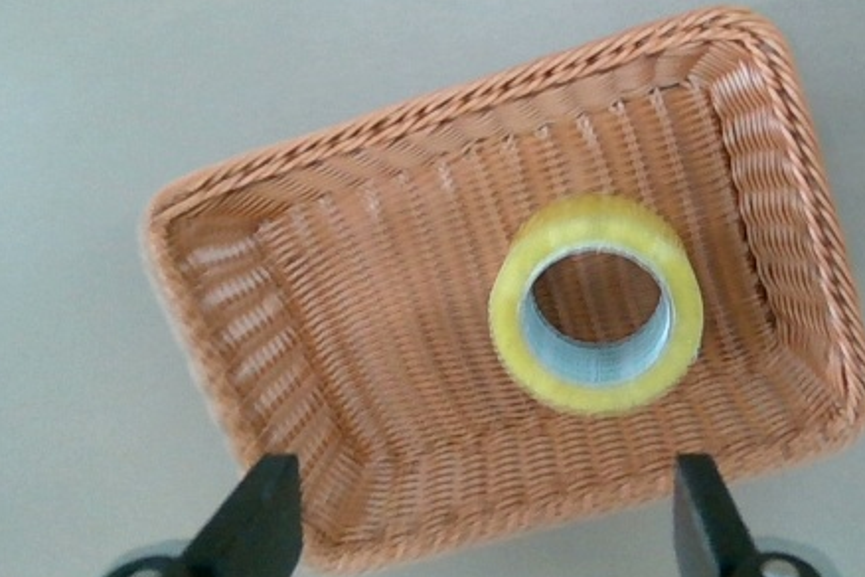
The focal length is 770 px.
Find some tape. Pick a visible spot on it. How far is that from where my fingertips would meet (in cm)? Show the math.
Where the fingertips would meet: at (487, 482), depth ≈ 16.4 cm
Tape: at (595, 212), depth ≈ 40.6 cm
Ahead = object depth − fingertip depth = 40.6 − 16.4 = 24.2 cm
Right of the fingertips ≈ 4.2 cm
Down from the fingertips ≈ -5.2 cm
Straight-line distance = √(ahead² + right² + down²) = √(24.2² + 4.2² + (-5.2)²) = 25.1 cm
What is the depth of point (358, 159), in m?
0.41
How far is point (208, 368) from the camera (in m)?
0.41
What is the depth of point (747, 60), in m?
0.37
